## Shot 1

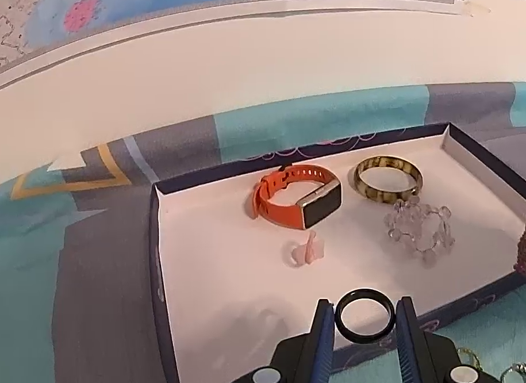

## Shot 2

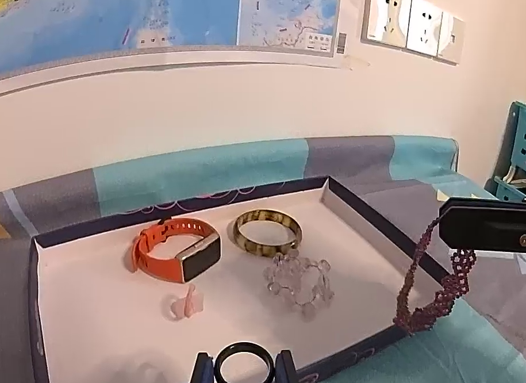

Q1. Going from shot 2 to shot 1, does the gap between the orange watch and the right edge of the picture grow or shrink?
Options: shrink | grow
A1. shrink

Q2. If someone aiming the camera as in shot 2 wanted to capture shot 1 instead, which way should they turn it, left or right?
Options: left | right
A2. left

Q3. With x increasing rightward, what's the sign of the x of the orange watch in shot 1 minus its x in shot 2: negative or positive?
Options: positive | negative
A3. positive

